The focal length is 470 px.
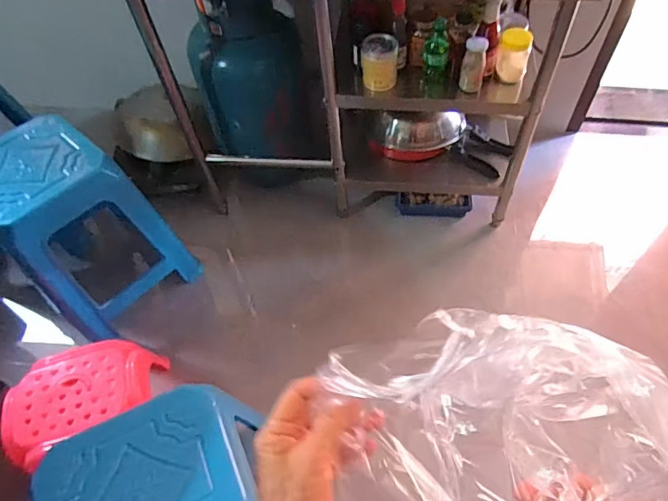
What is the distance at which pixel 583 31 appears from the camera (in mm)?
1261

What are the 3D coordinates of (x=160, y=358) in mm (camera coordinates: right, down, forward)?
(-426, 268, 1222)

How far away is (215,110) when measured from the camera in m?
1.411

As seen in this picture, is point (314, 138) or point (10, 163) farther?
point (314, 138)

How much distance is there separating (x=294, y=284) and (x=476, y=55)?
0.904m

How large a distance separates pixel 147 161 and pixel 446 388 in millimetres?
1515

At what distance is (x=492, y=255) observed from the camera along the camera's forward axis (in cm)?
151.0

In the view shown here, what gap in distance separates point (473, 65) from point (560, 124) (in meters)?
0.705

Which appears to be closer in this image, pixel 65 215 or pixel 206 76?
pixel 65 215

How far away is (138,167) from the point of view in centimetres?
163.7

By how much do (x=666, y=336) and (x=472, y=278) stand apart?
0.574 metres

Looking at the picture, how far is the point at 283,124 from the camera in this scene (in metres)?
1.484

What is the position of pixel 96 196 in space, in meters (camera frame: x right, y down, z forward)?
(-0.555, -0.127, 1.172)

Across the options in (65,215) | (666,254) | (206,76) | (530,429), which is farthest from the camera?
(666,254)

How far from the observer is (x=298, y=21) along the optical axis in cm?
134.5

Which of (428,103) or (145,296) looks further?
(145,296)

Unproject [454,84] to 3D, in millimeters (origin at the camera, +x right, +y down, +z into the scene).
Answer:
(305, -417, 1169)

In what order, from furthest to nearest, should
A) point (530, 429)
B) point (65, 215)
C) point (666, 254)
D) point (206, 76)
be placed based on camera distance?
point (666, 254), point (206, 76), point (65, 215), point (530, 429)

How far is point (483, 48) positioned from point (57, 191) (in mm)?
1006

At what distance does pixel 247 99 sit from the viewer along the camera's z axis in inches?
55.19

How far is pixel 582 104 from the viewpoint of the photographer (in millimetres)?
1558

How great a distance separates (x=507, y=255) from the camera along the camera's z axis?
151.4 cm

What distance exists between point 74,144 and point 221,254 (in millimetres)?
539
